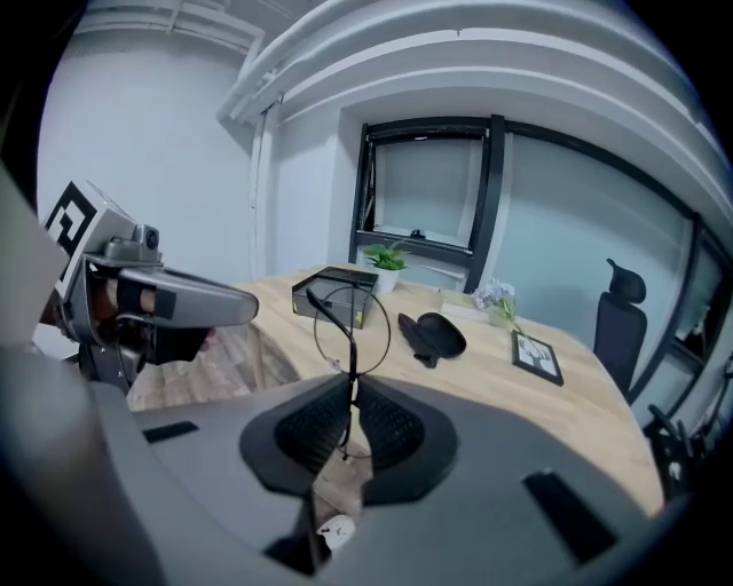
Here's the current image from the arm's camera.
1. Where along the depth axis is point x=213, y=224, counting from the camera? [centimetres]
133.9 cm.
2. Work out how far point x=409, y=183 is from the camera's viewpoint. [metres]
I'd say 1.126 m.
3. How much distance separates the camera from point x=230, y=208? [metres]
About 1.419 m.
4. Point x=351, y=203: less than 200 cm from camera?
yes
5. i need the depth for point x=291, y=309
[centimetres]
Around 48.7 cm.
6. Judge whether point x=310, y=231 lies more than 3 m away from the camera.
no
